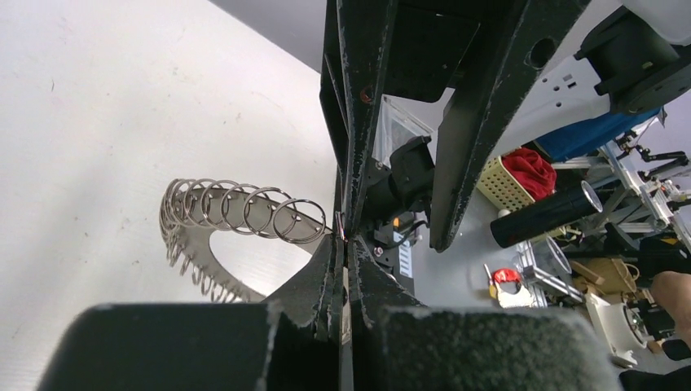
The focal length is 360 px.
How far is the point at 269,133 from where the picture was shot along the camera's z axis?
50.3cm

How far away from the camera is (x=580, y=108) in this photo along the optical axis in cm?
37.9

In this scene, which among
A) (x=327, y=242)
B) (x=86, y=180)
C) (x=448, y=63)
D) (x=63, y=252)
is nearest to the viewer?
(x=327, y=242)

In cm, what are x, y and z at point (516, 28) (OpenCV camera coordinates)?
(5.3, -5.5, 11.2)

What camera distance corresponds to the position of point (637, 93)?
0.35 meters

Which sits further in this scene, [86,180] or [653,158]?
[653,158]

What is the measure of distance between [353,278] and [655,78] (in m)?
0.40

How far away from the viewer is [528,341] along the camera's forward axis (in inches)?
1.25

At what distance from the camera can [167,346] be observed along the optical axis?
0.103ft

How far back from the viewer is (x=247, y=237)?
16.03 inches

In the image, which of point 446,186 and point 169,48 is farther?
point 169,48

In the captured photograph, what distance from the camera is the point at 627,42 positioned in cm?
34.9

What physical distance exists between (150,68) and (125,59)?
2.7 cm

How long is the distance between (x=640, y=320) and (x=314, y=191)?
0.90 metres

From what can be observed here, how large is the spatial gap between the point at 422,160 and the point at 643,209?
3.44 meters

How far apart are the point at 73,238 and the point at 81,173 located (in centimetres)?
6.4

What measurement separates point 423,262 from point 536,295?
1.239 feet

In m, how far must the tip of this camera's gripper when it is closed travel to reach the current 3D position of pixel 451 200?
0.05

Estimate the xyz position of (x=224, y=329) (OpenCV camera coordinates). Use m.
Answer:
(-0.012, 0.012, 0.032)

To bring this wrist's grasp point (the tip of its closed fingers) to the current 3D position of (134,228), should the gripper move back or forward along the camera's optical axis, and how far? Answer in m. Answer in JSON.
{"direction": "forward", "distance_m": 0.187}

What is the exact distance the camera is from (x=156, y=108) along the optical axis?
407mm

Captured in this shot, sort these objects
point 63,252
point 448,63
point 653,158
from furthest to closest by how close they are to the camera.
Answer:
1. point 653,158
2. point 63,252
3. point 448,63

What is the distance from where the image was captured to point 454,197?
13.6 cm

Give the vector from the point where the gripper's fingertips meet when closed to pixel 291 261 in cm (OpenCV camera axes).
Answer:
(-7.0, 5.8, 28.1)

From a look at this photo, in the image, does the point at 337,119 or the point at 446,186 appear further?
the point at 337,119

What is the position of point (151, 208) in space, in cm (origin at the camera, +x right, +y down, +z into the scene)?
(-20.0, 0.9, 35.4)

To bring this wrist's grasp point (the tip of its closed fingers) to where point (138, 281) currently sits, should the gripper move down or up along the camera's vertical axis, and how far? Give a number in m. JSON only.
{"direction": "down", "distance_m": 0.057}
